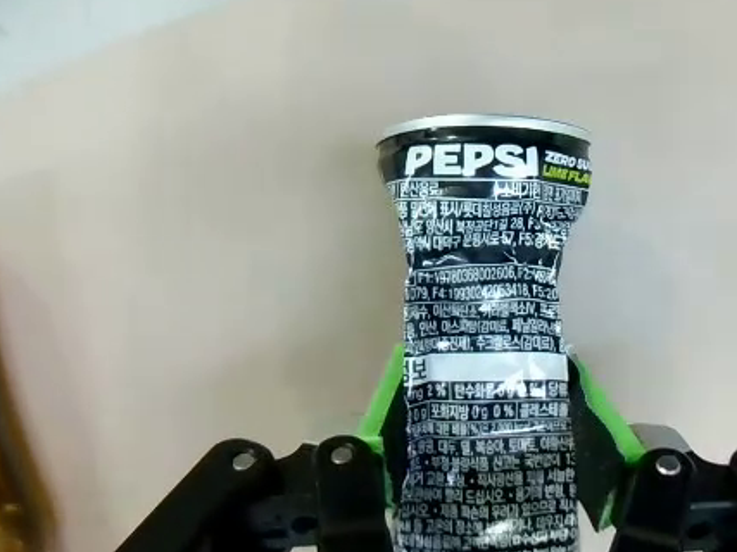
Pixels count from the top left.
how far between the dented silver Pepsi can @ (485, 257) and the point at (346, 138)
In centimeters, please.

7.3 centimeters

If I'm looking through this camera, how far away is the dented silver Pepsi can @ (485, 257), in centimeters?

13.0 centimeters

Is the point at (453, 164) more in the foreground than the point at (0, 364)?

yes

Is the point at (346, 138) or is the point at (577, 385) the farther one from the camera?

the point at (346, 138)

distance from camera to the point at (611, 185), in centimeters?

18.1 centimeters

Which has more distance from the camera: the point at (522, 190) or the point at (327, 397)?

the point at (327, 397)

